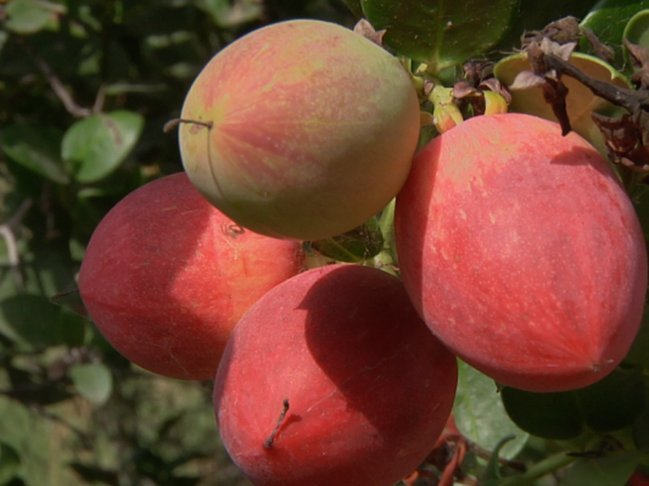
Operator: Give me the width of the pink and green fruit at pixel (522, 252), please. Reply in plain English.
Robot: About 33mm, judging by the image.
Operator: Report the depth value at the pink and green fruit at pixel (522, 252). Reply in plain English.
Robot: Estimated at 168mm.
